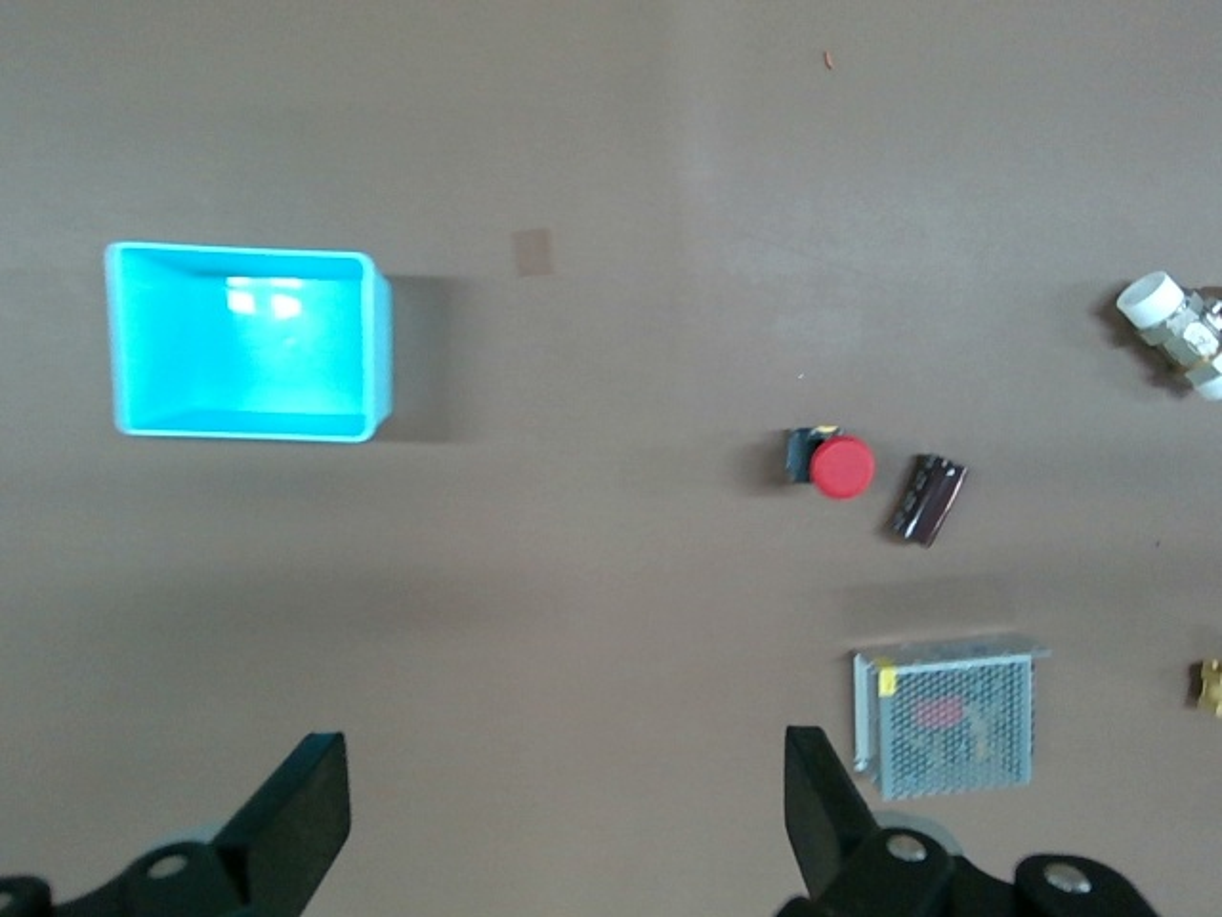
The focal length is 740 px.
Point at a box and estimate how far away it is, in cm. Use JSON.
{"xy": [235, 342], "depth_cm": 48.9}
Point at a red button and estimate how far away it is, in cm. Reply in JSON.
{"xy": [842, 463], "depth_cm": 44.4}
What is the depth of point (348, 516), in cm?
51.0
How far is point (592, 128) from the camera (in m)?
0.479
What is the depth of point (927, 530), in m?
0.509
